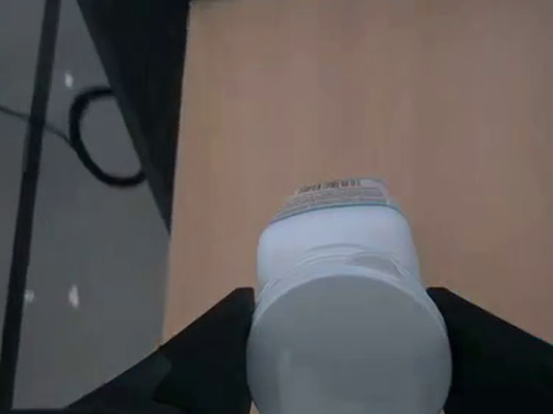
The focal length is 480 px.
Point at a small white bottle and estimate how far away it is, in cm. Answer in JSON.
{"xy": [348, 340], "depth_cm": 8.3}
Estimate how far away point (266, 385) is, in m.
0.086
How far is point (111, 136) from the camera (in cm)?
145.7
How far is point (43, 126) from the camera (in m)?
1.663
